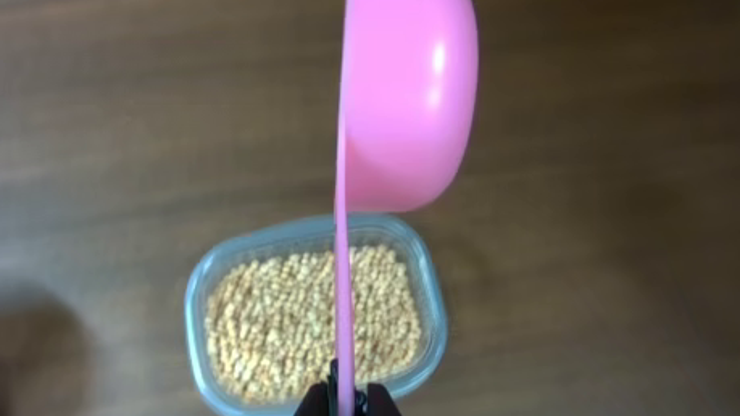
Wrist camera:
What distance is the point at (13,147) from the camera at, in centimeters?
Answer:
42.8 cm
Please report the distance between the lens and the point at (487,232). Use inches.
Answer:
16.7 in
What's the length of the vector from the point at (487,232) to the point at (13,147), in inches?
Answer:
15.8 in
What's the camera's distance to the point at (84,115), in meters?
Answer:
0.441 m
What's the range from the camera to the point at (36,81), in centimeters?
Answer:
45.0 cm
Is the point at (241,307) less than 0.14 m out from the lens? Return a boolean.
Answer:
false
